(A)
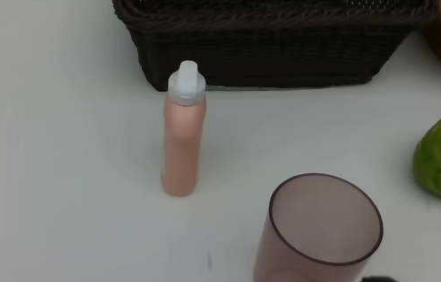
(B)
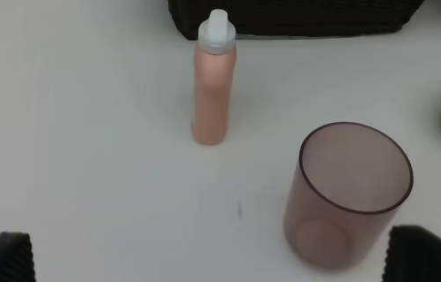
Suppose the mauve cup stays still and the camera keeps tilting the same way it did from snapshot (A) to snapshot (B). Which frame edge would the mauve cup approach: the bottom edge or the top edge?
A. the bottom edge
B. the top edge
B
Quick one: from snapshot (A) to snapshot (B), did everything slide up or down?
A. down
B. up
B
